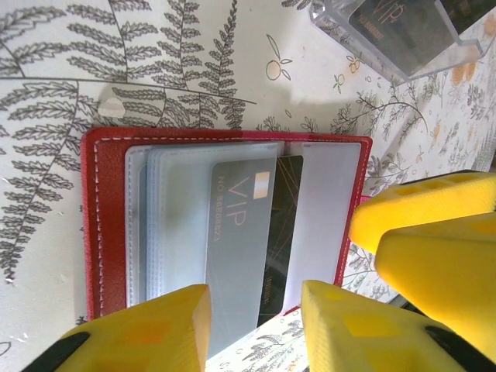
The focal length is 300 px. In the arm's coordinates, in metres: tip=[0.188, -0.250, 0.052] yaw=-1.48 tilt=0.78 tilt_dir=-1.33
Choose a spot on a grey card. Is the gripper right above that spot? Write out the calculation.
Grey card: at (236, 232)
Spot straight below the gripper: (204, 262)
Error right in the image: about 0.017 m
Error up in the image: about 0.007 m
Image right, in the arm's axes = (cos(yaw), sin(yaw)) = (cos(-1.48), sin(-1.48)) = (0.091, -0.996)
Image up, in the arm's axes = (-sin(yaw), cos(yaw)) = (0.996, 0.091)
Move = error right * image right + error up * image up = 0.017 * (0.091, -0.996) + 0.007 * (0.996, 0.091) = (0.009, -0.016) m
Target = tip + move = (0.188, -0.250) + (0.009, -0.016) = (0.197, -0.266) m
Distance to move = sqrt(0.009^2 + (-0.016)^2) = 0.018 m
Lined up (within 0.02 m)? 0.018 < 0.02, so yes
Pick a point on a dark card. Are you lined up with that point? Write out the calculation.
Dark card: at (280, 225)
Spot straight below the gripper: (204, 262)
Error right in the image: about 0.044 m
Error up in the image: about -0.001 m
Image right, in the arm's axes = (cos(yaw), sin(yaw)) = (cos(-1.48), sin(-1.48)) = (0.091, -0.996)
Image up, in the arm's axes = (-sin(yaw), cos(yaw)) = (0.996, 0.091)
Move = error right * image right + error up * image up = 0.044 * (0.091, -0.996) + (-0.001) * (0.996, 0.091) = (0.003, -0.044) m
Target = tip + move = (0.188, -0.250) + (0.003, -0.044) = (0.191, -0.294) m
Distance to move = sqrt(0.003^2 + (-0.044)^2) = 0.044 m
Lined up (within 0.02 m)? 0.044 >= 0.02, so no
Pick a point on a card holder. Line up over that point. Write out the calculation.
Card holder: at (108, 232)
Spot straight below the gripper: (204, 262)
Error right in the image: about -0.028 m
Error up in the image: about 0.021 m
Image right, in the arm's axes = (cos(yaw), sin(yaw)) = (cos(-1.48), sin(-1.48)) = (0.091, -0.996)
Image up, in the arm's axes = (-sin(yaw), cos(yaw)) = (0.996, 0.091)
Move = error right * image right + error up * image up = -0.028 * (0.091, -0.996) + 0.021 * (0.996, 0.091) = (0.018, 0.030) m
Target = tip + move = (0.188, -0.250) + (0.018, 0.030) = (0.206, -0.220) m
Distance to move = sqrt(0.018^2 + 0.030^2) = 0.035 m
Already lined up (within 0.02 m)? 0.035 >= 0.02, so no
